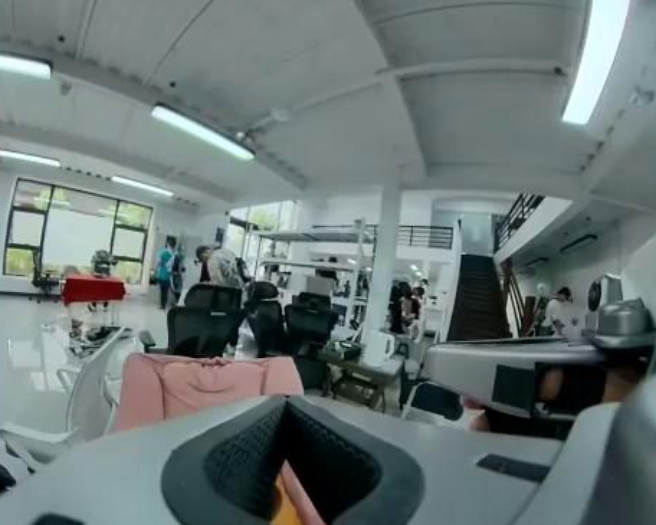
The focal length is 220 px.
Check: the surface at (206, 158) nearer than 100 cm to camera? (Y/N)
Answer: N
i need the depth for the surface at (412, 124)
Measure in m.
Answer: 1.764
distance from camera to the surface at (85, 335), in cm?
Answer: 147.8
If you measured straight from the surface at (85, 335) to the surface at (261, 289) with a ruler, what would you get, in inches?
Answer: 91.3
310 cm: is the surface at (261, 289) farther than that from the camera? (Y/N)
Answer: N
